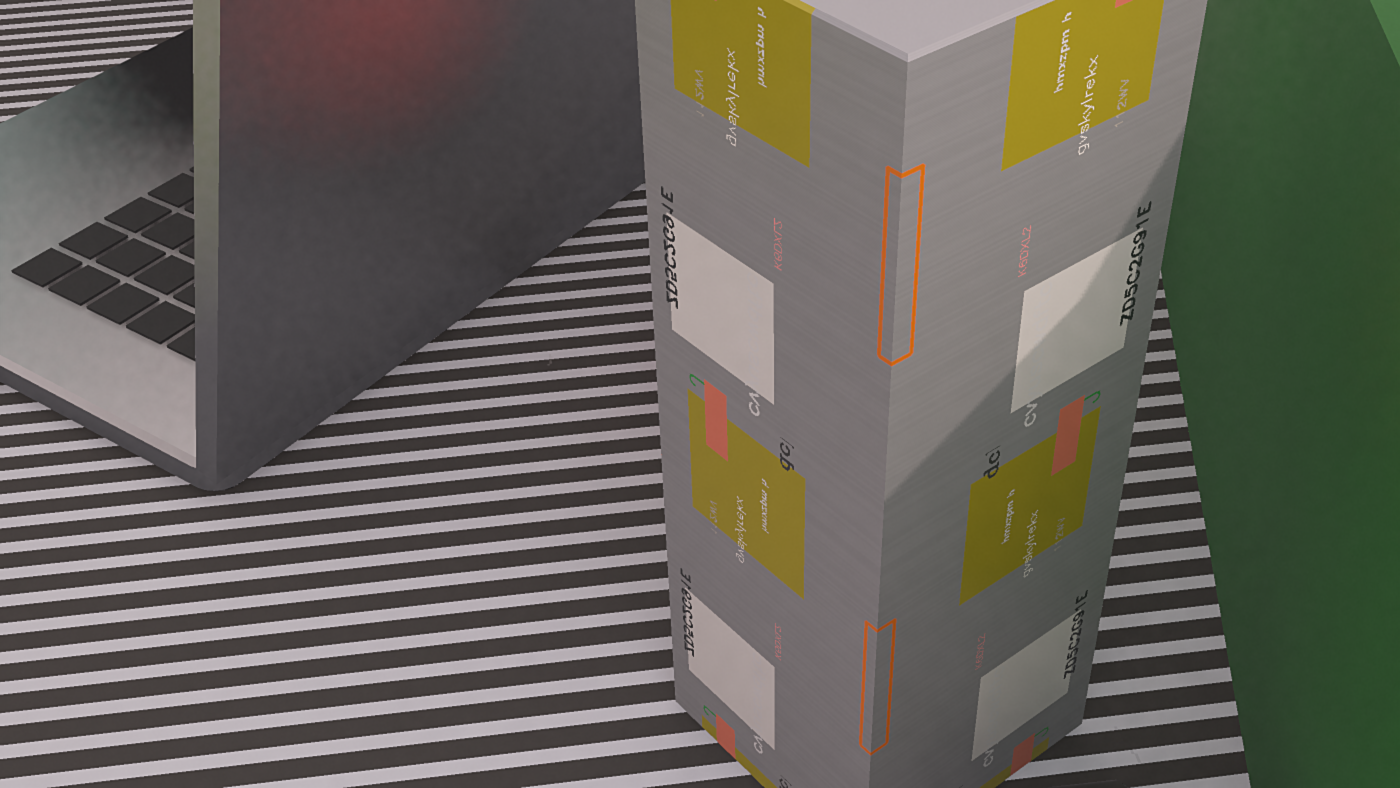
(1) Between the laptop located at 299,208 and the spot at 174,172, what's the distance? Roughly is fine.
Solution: 199 mm
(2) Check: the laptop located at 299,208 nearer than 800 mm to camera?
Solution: yes
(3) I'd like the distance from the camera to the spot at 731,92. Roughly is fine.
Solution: 278 mm
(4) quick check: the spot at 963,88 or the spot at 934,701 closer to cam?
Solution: the spot at 963,88
